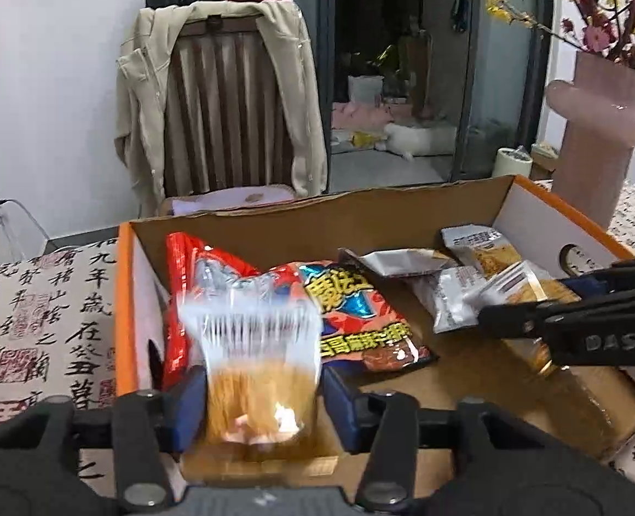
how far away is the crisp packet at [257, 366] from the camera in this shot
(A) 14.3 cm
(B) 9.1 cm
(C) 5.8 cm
(A) 14.3 cm
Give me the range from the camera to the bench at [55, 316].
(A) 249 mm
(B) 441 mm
(A) 249 mm
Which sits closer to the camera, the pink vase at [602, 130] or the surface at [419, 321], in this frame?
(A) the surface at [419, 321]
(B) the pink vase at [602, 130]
(A) the surface at [419, 321]
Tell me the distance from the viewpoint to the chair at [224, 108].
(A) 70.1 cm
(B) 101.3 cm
(B) 101.3 cm
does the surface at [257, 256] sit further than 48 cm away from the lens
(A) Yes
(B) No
(B) No
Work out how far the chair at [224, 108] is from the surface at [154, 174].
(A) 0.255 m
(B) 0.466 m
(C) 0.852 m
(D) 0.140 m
(A) 0.255 m
